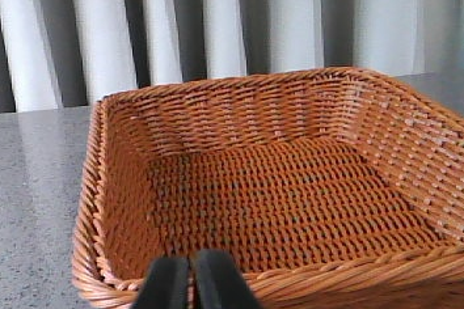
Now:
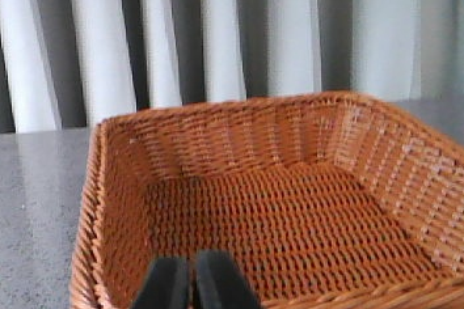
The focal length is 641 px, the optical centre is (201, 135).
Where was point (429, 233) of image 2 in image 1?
[432, 204]
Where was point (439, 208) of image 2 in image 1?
[443, 180]
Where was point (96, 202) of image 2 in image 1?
[97, 177]
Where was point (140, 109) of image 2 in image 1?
[141, 86]
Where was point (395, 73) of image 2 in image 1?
[397, 49]
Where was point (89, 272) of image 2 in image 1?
[91, 245]
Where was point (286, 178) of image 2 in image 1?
[288, 153]
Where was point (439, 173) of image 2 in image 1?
[443, 145]
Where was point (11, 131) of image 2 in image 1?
[11, 110]
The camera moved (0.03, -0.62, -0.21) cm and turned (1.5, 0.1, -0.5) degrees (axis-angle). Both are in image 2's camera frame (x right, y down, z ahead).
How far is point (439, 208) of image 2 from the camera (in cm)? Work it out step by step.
In image 1: (443, 180)
Lens distortion: small
Corrected for the turn = (443, 180) rotated by (-1.5, -0.1, 0.5) degrees = (442, 199)
Parallax in y = 199 - 208 = -9 px, too small to triangulate
Depth by eye ~ 40.2 cm
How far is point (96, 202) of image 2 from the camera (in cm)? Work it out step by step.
In image 1: (97, 177)
Lens distortion: small
Corrected for the turn = (97, 177) rotated by (-1.5, -0.1, 0.5) degrees = (95, 193)
Parallax in y = 193 - 202 = -9 px, too small to triangulate
Depth by eye ~ 37.3 cm
